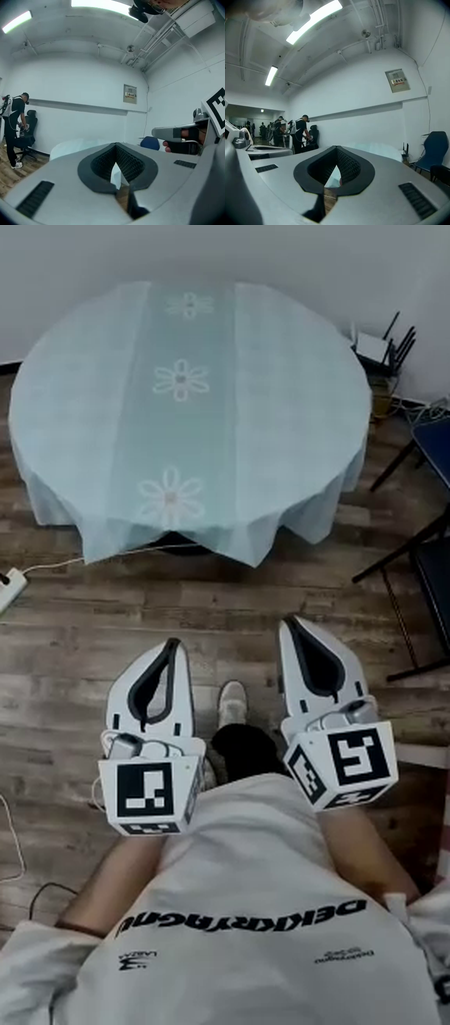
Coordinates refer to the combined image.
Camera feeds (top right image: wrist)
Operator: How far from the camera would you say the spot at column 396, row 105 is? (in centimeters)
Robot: Roughly 116.7 cm from the viewpoint.
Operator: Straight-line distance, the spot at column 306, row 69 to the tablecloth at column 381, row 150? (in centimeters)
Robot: 293.2 cm
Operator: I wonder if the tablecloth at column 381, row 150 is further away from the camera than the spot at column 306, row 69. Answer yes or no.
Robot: no
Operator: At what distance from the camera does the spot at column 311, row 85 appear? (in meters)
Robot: 2.440 m or so.
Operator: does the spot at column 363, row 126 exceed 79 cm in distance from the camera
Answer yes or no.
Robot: yes
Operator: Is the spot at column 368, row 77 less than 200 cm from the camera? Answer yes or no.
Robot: yes
